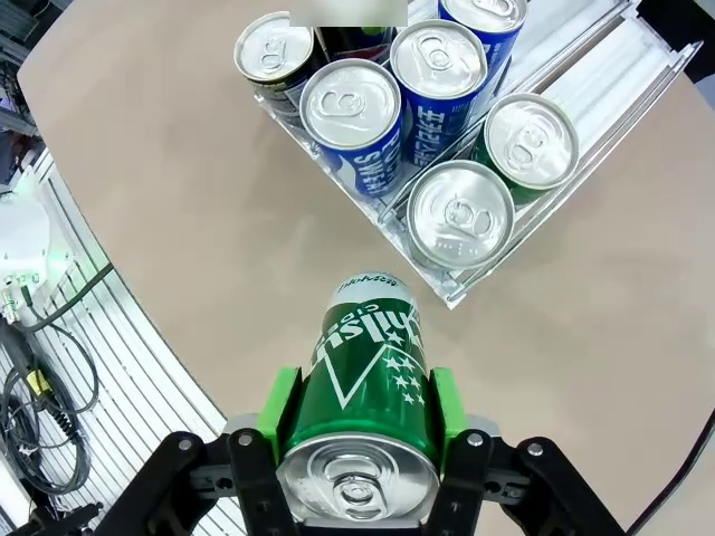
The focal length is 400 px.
Estimate how far from the lens the tilted green-and-white can at 369,336 is.
About 140 mm.
Estimate how far from the lens the spot at pixel 231,507 is.
About 493 mm.
Estimate how far from the lens the spot at pixel 371,448 is.
About 96 mm.
